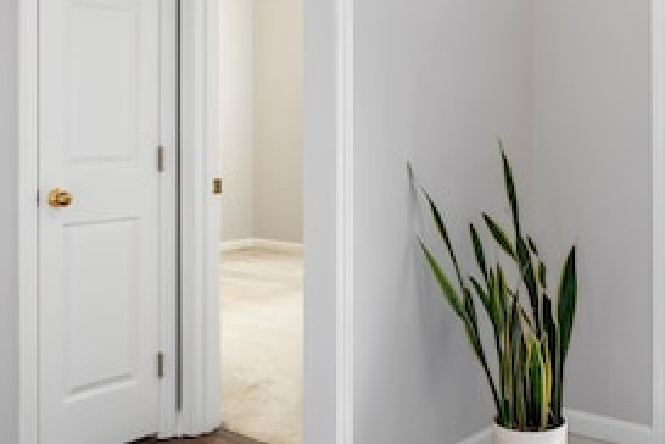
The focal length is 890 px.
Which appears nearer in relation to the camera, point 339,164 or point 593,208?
point 339,164

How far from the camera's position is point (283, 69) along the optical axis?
833cm

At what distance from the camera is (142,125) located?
11.0 ft

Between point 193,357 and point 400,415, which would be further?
point 193,357

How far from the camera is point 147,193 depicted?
339cm

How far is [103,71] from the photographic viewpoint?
3.22m

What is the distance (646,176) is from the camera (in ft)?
9.72

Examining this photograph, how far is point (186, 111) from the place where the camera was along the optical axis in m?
3.43

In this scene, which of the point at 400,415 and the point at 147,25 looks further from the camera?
the point at 147,25

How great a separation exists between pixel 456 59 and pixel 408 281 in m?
0.75

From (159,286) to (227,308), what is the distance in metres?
2.42

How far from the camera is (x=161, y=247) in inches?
136

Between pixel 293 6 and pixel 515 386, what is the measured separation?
20.2 feet

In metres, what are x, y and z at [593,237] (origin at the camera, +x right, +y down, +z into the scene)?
(0.94, 0.06, 3.13)

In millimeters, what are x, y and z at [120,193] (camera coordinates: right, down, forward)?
(-742, -107, 3304)

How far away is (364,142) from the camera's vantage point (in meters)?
2.58

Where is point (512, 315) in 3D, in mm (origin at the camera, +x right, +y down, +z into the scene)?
(547, 282, 2661)

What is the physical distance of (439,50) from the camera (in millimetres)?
2810

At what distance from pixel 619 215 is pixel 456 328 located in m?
0.71

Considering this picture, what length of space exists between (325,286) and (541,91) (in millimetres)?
1253

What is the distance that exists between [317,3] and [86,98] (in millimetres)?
1064
